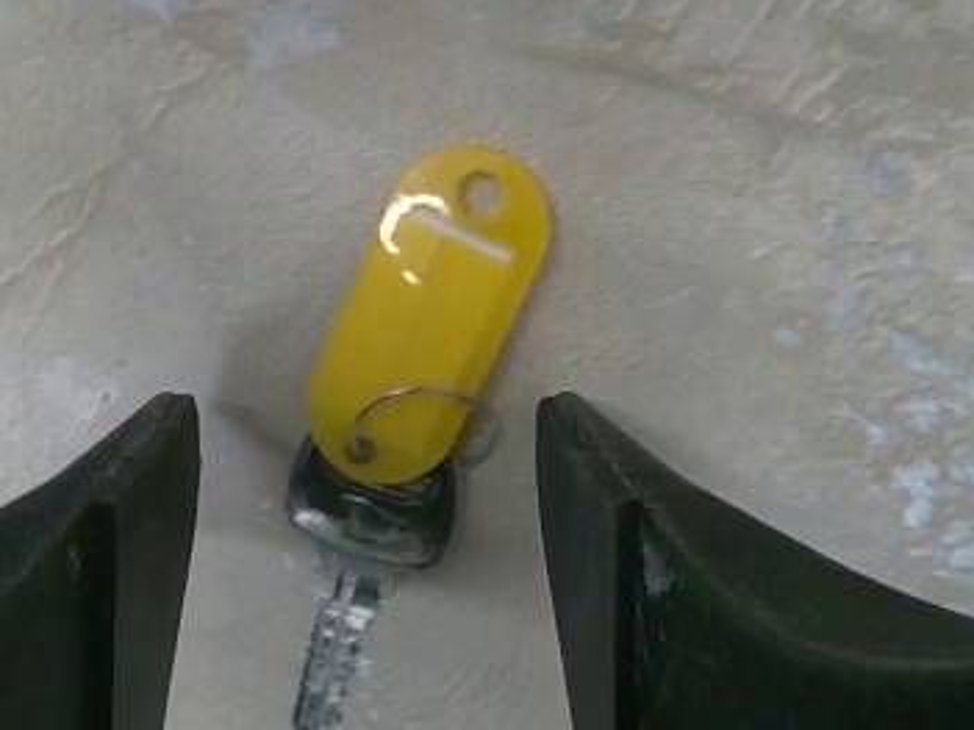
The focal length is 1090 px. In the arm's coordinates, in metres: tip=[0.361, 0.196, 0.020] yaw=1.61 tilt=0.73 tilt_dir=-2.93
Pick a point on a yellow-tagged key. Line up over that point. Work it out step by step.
Yellow-tagged key: at (456, 251)
Where the gripper would land: (367, 412)
Offset right in the picture ≈ 0.013 m
Offset up in the picture ≈ 0.023 m
Picture right, in the arm's axes = (cos(yaw), sin(yaw)) = (cos(1.61), sin(1.61)) = (-0.039, 0.999)
Picture up, in the arm's axes = (-sin(yaw), cos(yaw)) = (-0.999, -0.039)
Move = offset right · picture right + offset up · picture up = 0.013 · (-0.039, 0.999) + 0.023 · (-0.999, -0.039) = (-0.023, 0.012) m
New position = tip + move = (0.361, 0.196) + (-0.023, 0.012) = (0.338, 0.208) m
Length of the move = √((-0.023)² + 0.012²) = 0.026 m
Lined up already (within 0.02 m)? 0.026 ≥ 0.02, so no
